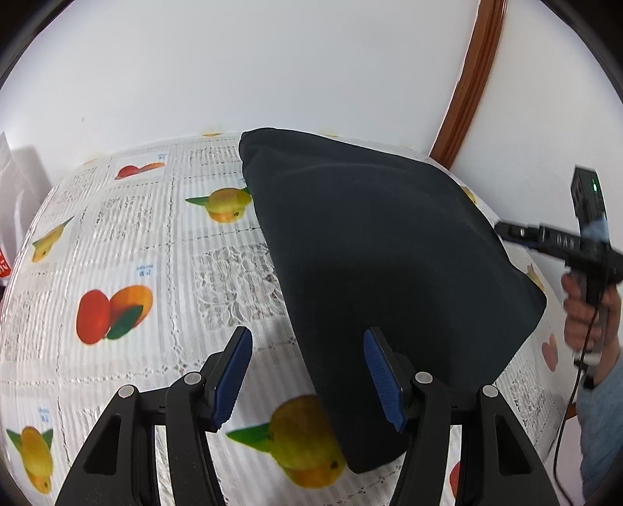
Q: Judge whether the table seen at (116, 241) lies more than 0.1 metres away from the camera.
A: Yes.
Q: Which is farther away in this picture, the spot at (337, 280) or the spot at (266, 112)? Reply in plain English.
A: The spot at (266, 112) is deeper.
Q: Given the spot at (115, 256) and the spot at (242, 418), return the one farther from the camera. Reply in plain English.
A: I think the spot at (115, 256).
